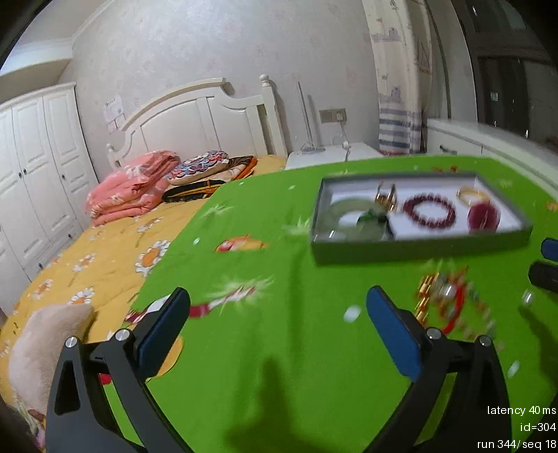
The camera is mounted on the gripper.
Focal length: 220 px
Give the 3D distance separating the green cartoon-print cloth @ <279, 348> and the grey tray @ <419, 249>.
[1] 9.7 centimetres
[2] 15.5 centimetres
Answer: 2
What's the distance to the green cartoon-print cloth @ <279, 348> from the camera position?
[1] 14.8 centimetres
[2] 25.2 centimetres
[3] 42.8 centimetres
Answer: 1
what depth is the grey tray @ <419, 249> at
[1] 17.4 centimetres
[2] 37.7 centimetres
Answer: 1
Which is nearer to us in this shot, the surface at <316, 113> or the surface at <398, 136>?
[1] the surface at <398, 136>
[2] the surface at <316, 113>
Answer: 1
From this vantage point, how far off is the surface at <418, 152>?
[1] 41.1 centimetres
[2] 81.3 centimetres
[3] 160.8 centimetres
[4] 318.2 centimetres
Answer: 2
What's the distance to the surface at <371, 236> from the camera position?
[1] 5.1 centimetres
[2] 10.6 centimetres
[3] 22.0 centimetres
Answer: 3
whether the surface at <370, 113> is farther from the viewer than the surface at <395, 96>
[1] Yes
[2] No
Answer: 1
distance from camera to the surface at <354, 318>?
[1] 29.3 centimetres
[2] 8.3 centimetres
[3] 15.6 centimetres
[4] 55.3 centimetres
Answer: 3
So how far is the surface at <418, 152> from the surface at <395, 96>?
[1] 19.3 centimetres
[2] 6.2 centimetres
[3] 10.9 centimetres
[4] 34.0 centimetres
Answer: 4
